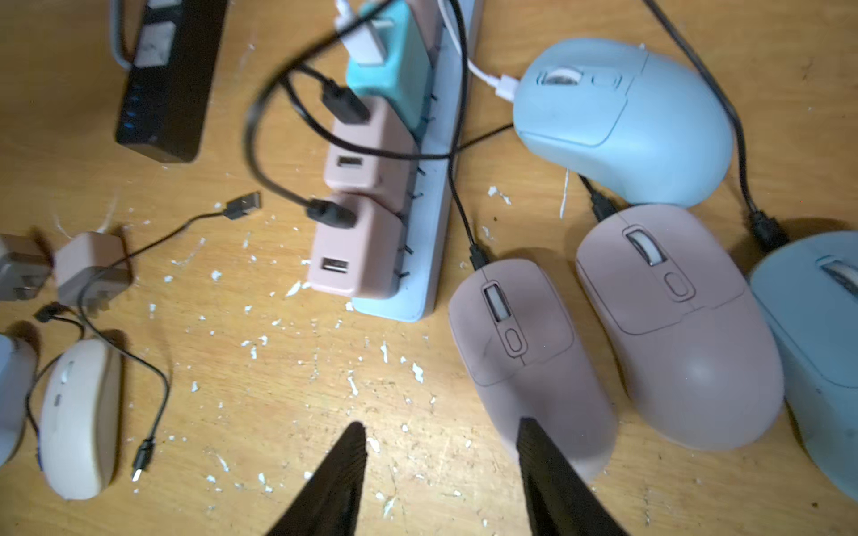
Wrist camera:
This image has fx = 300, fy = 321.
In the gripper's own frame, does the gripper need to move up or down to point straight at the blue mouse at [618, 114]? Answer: Move the gripper up.
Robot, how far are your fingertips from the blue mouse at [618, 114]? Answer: It's 147 millimeters.
